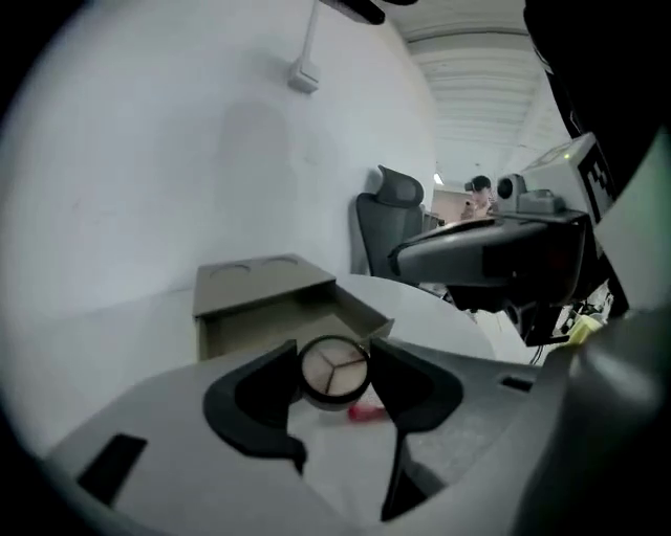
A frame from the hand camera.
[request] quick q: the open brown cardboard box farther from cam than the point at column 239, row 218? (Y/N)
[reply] N
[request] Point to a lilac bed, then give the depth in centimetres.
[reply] I don't see a lilac bed.
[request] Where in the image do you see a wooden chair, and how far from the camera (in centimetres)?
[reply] This photo doesn't show any wooden chair.
